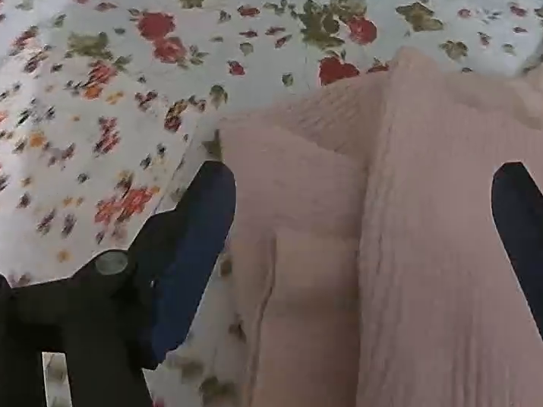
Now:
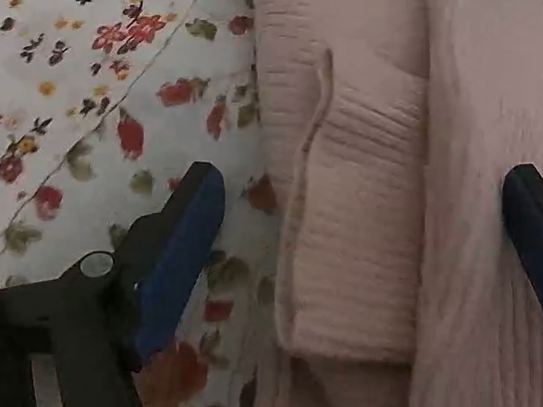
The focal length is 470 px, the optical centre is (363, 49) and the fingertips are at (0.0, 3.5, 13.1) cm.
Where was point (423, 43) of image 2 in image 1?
[361, 206]
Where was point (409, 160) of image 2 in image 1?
[347, 322]
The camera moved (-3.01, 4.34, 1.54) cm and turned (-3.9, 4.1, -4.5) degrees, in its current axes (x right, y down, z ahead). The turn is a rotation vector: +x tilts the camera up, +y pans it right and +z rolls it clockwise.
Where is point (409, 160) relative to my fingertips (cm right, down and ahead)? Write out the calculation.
In image 1: (347, 322)
Lens distortion: too large to triangulate
Depth ≈ 10.7 cm
Right of the camera = (x − centre x) × depth / focal length = (409 − 363) × 10.7 / 470 = 1.0 cm
Down from the camera = (y − centre y) × depth / focal length = (160 − 49) × 10.7 / 470 = 2.5 cm
From the fingertips = (right, down, depth) − fingertips = (1.0, 2.5, 10.7) − (0.0, 3.5, 13.1) = (1.0, -1.0, -2.4) cm
Between the fingers? maybe
